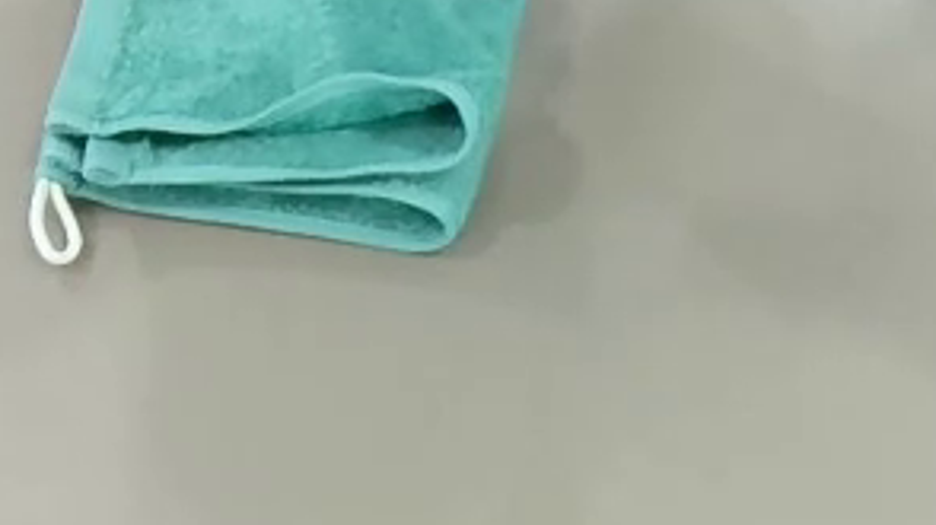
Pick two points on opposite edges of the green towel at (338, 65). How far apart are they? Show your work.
Actual span ~ 17.4 cm
Endpoints: (73, 40), (507, 81)
Span in pixels = sqrt((507 - 73)**2 + (81 - 40)**2) = 436 px
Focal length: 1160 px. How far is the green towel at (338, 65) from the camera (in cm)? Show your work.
Distance = focal length * actual span / span in pixels = 1160 * 17.4 / 436 = 46.3 cm
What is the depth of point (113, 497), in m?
0.379
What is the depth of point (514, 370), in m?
0.401
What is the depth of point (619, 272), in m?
0.421
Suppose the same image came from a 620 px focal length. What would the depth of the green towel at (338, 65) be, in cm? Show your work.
Distance = focal length * actual span / span in pixels = 620 * 17.4 / 436 = 24.7 cm
